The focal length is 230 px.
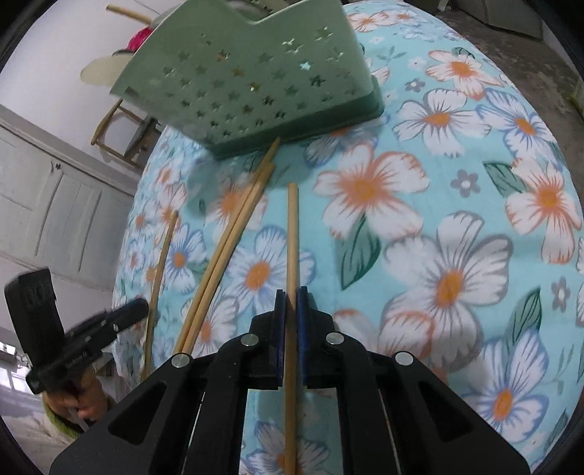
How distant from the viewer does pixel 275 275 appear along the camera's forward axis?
0.14 metres

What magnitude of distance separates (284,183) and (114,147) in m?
1.65

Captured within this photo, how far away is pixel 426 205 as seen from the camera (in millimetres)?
101

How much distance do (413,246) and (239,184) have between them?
138 mm

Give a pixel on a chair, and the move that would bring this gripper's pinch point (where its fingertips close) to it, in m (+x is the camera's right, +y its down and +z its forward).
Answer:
(116, 124), offset (-1.238, -0.877, 0.957)

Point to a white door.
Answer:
[54, 204]

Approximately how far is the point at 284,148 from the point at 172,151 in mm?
221

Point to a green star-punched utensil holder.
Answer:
(248,84)

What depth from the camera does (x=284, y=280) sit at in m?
0.13

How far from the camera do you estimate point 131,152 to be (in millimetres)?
1075

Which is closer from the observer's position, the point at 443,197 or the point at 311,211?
the point at 443,197

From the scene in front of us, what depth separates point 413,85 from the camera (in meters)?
0.12

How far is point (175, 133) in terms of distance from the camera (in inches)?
12.46

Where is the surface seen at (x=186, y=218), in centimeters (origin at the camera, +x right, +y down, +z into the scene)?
(-10.1, -2.2, 20.4)

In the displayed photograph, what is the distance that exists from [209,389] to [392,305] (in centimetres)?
8.6

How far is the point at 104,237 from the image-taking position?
129.3 centimetres

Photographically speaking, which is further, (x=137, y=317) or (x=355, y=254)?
(x=137, y=317)

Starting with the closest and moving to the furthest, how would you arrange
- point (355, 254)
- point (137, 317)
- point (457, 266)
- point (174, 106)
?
1. point (457, 266)
2. point (355, 254)
3. point (174, 106)
4. point (137, 317)

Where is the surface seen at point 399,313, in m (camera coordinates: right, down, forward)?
(0.052, 0.034, 0.094)

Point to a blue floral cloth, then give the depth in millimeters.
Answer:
(438,255), 91 millimeters

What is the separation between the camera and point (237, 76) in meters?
0.11
